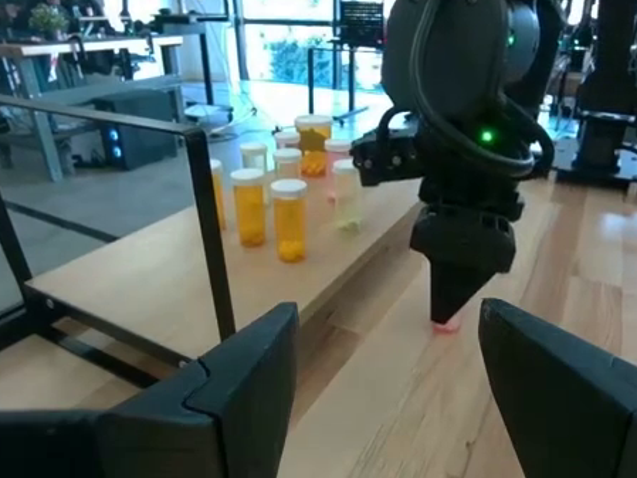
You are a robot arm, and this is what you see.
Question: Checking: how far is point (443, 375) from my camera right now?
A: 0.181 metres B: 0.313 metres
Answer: B

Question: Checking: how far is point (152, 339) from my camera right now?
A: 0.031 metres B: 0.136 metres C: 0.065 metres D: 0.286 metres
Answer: D

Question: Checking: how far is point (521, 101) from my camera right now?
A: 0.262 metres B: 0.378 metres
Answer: A

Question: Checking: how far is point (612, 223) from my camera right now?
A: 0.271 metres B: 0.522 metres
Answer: B

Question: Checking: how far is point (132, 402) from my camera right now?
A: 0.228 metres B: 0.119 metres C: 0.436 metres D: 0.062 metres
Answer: D

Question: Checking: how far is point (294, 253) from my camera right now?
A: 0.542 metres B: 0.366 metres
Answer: B

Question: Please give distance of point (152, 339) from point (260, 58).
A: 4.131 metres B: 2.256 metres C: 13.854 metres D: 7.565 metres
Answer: A

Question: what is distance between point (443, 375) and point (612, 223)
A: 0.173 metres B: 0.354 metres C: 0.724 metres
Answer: B

